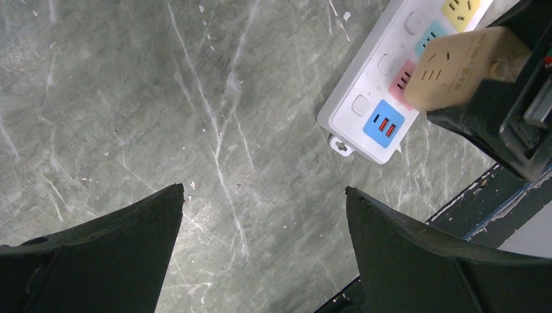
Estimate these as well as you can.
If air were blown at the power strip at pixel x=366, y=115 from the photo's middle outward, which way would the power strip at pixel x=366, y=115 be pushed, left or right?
Right.
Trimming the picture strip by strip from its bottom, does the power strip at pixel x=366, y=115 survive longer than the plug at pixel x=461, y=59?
No.
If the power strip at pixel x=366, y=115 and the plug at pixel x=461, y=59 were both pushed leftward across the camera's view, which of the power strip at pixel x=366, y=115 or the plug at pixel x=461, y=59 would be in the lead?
The power strip.
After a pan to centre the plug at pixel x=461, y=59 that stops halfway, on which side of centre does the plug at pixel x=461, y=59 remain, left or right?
Right.
